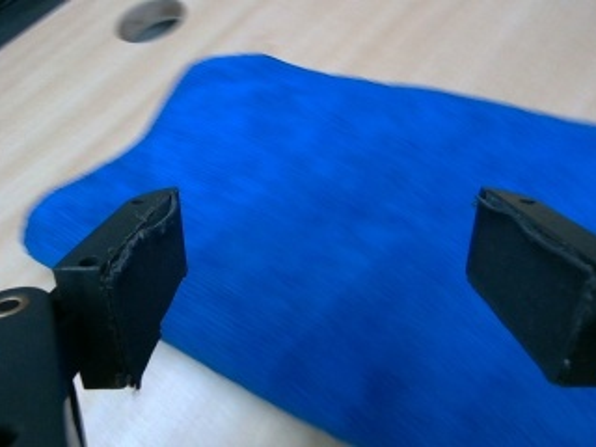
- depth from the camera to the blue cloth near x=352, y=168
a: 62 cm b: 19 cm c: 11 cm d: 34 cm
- b
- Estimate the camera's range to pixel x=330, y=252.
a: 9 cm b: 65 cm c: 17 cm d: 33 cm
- c
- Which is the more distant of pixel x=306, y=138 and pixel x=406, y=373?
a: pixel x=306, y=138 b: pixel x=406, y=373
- a
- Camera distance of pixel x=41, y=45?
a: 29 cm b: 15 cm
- a
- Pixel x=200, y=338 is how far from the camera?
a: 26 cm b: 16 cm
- b
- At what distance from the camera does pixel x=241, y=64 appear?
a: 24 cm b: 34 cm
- a
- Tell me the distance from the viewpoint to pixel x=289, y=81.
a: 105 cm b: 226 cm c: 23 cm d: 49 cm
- c
